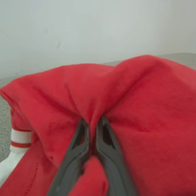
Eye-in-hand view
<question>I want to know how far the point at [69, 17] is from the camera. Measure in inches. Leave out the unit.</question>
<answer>18.2</answer>
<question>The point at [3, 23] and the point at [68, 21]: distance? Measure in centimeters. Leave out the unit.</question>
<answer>15.8</answer>
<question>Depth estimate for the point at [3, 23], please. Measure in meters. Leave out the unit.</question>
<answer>0.387</answer>
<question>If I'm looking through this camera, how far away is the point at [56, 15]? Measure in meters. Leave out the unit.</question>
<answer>0.444</answer>
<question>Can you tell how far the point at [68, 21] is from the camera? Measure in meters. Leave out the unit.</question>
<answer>0.469</answer>
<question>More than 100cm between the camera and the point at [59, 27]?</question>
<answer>no</answer>
